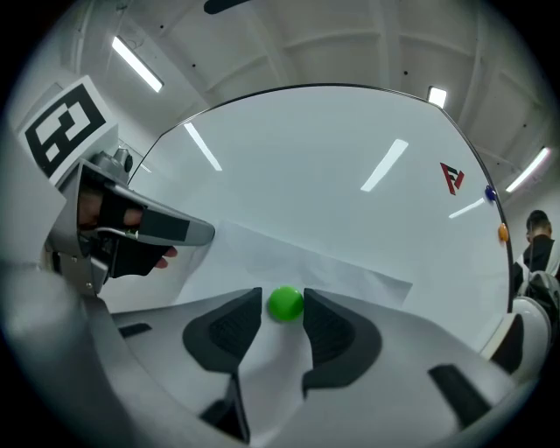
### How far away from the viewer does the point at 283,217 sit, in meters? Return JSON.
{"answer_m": 0.139}

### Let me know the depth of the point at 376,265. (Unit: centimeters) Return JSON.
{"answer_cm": 10.1}

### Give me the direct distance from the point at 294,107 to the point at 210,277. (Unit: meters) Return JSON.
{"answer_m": 0.346}

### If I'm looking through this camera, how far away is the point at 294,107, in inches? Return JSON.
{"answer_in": 9.1}

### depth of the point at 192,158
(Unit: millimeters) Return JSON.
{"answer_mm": 246}

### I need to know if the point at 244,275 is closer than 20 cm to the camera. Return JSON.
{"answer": true}

